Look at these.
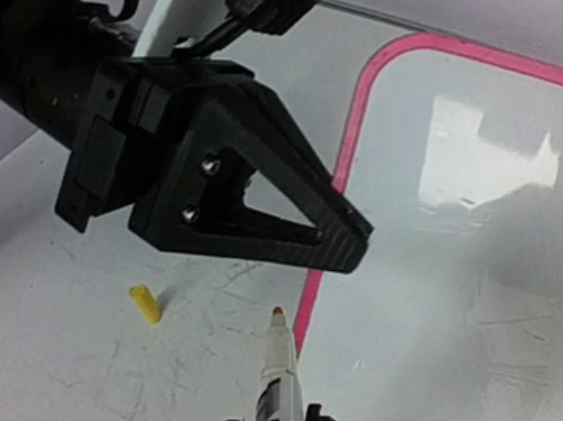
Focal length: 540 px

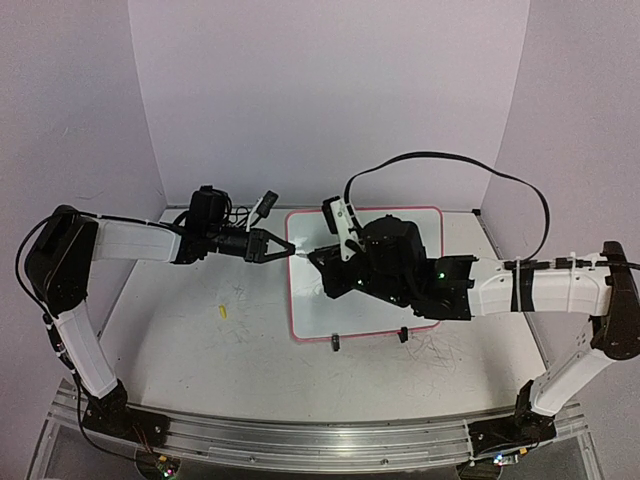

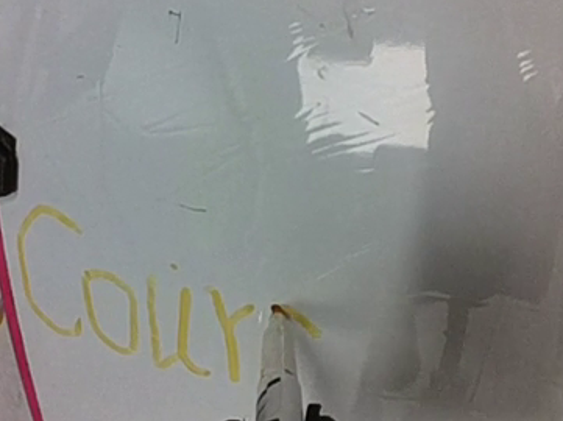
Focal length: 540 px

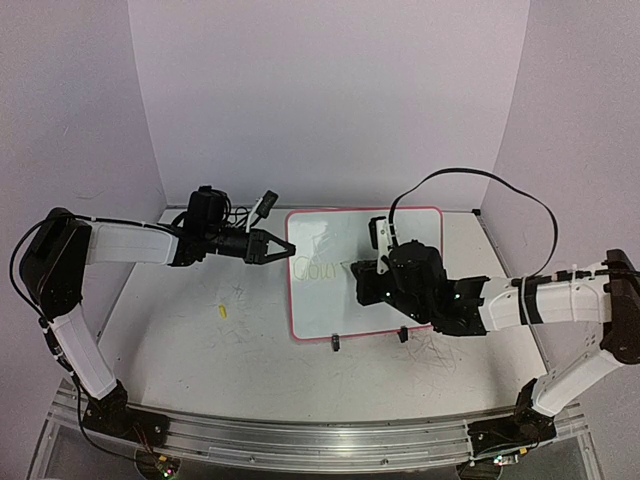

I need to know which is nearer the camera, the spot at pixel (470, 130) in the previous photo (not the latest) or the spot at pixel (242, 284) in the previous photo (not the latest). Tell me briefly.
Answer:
The spot at pixel (470, 130) in the previous photo (not the latest) is closest.
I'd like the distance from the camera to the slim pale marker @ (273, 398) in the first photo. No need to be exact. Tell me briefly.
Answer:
Close to 10 centimeters.
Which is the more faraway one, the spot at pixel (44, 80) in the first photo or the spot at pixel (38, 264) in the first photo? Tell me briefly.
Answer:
the spot at pixel (38, 264) in the first photo
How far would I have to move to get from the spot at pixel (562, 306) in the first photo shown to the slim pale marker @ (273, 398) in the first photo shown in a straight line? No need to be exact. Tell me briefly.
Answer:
My estimate is 11 centimeters.
